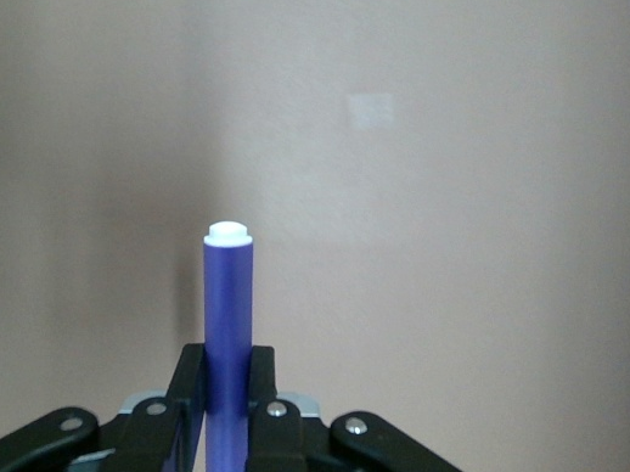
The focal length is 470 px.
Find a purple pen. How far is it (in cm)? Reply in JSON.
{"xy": [226, 325], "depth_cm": 15.2}
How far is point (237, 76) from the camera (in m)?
0.317
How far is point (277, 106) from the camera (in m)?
0.320
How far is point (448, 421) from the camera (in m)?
0.342
